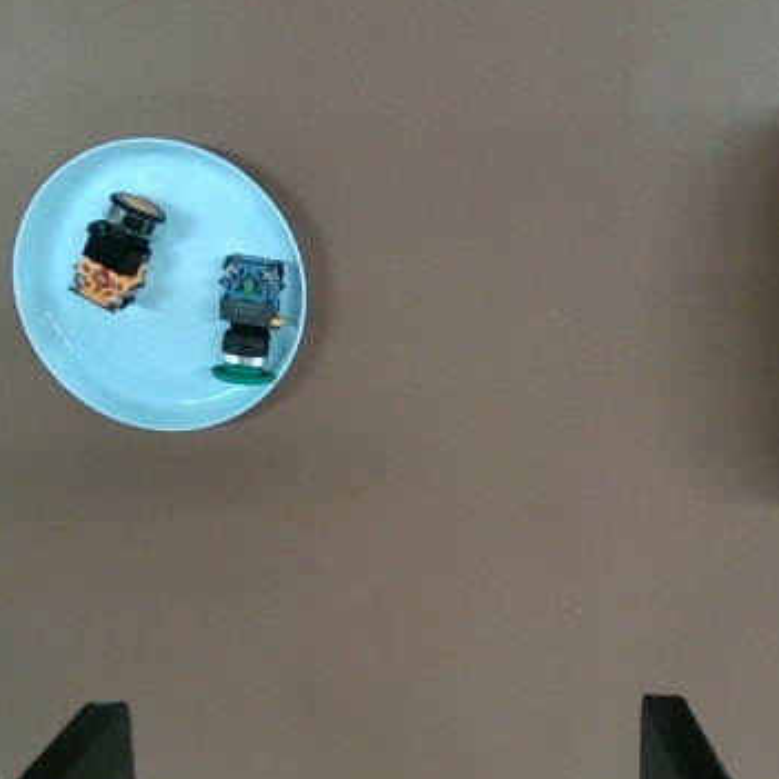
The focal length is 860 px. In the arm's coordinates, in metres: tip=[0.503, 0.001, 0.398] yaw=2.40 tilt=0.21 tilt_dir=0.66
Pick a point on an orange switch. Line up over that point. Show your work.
Orange switch: at (116, 256)
Where the gripper would land: (451, 304)
Gap right in the image ≈ -0.201 m
Gap up in the image ≈ 0.038 m
Image right, in the arm's axes = (cos(yaw), sin(yaw)) = (cos(2.40), sin(2.40)) = (-0.737, 0.675)
Image up, in the arm's axes = (-sin(yaw), cos(yaw)) = (-0.675, -0.737)
Move = gap right × image right + gap up × image up = -0.201 × (-0.737, 0.675) + 0.038 × (-0.675, -0.737) = (0.122, -0.164) m
Target = tip + move = (0.503, 0.001) + (0.122, -0.164) = (0.625, -0.163) m
Distance to move = √(0.122² + (-0.164)²) = 0.204 m
Lined up already (within 0.02 m)? 0.204 ≥ 0.02, so no
